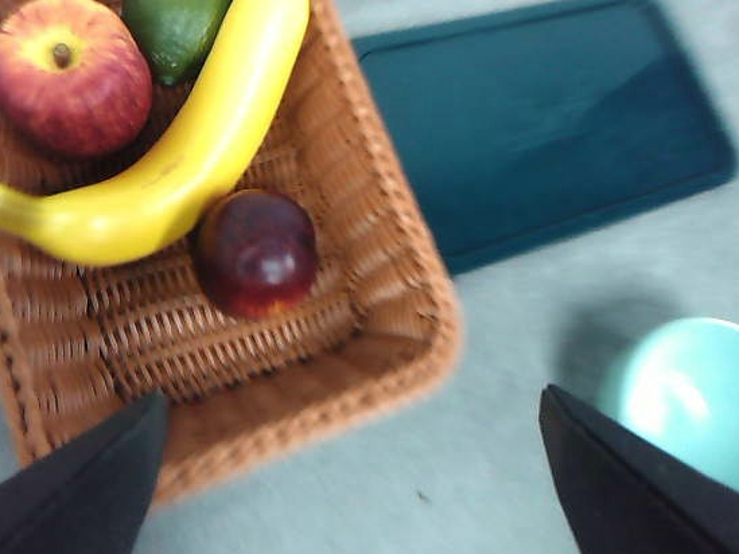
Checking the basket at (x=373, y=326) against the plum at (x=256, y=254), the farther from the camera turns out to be the basket.
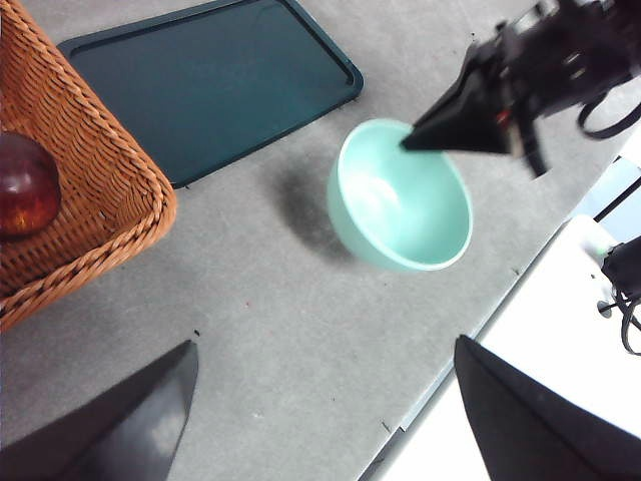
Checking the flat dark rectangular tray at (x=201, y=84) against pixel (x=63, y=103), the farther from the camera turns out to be the flat dark rectangular tray at (x=201, y=84).
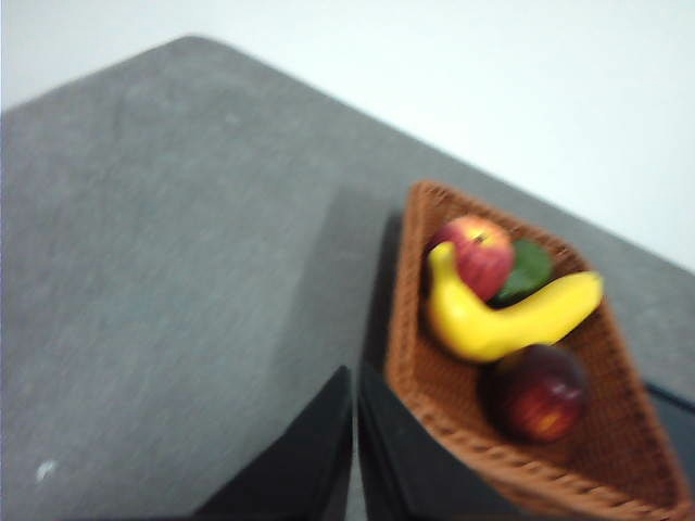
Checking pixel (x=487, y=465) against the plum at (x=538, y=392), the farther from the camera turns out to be the plum at (x=538, y=392).
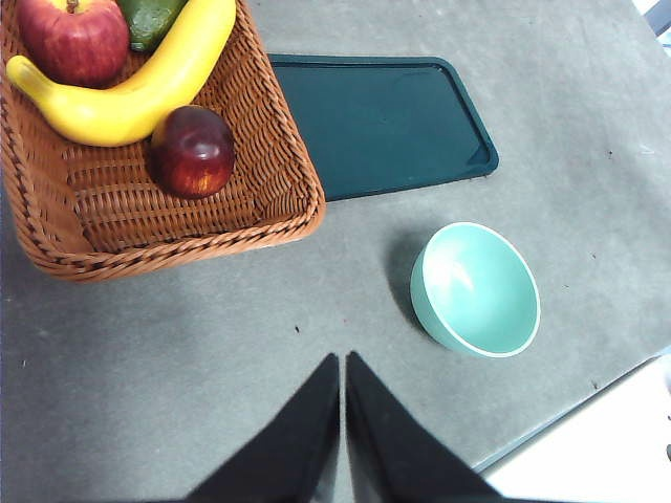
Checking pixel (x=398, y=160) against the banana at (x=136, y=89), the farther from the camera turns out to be pixel (x=398, y=160).
